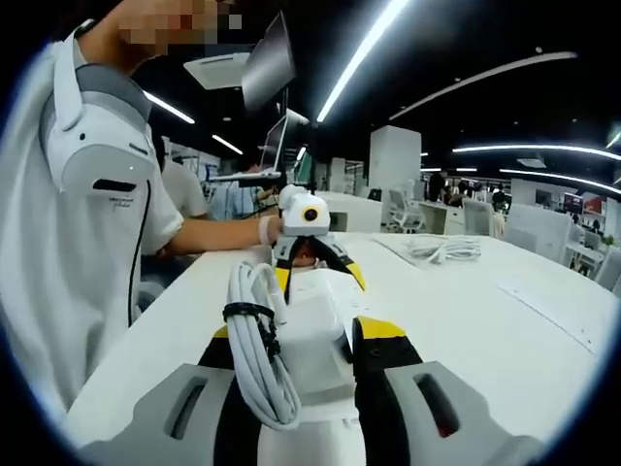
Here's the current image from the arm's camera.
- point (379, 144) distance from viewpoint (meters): 4.414
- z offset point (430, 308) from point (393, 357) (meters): 0.174
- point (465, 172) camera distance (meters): 4.161
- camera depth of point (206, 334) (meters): 0.180
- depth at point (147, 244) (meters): 0.365
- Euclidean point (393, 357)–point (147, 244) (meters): 0.508
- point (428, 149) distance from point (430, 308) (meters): 6.085
